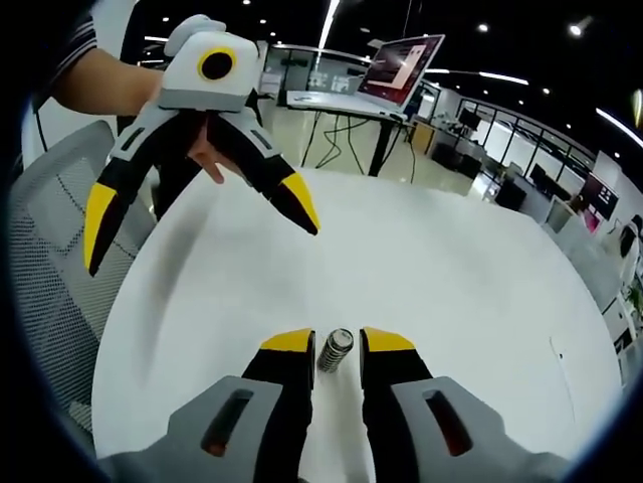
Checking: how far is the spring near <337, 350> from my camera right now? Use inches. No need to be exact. About 5 inches.
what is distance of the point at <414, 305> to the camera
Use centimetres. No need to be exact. Somewhere near 21 centimetres.
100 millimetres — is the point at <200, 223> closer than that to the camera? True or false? False.
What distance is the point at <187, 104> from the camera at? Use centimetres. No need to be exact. The depth is 11 centimetres.
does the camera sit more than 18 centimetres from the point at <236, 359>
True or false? False.
